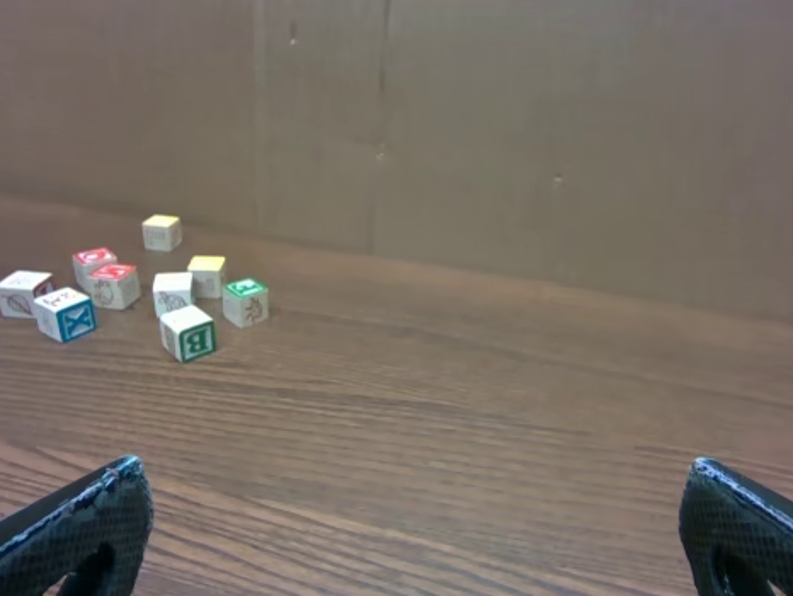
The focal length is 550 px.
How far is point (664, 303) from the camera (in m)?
0.592
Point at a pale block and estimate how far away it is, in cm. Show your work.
Pixel: (29, 283)
Edge pixels: (24, 271), (24, 317)
Span in pixels = 317 − 271 = 46 px
Actual span ≈ 3.9 cm
Distance from the camera = focal length × actual span / span in pixels = 550 × 3.9 / 46 = 46.6 cm
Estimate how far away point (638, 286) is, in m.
0.598
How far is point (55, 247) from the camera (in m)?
0.593
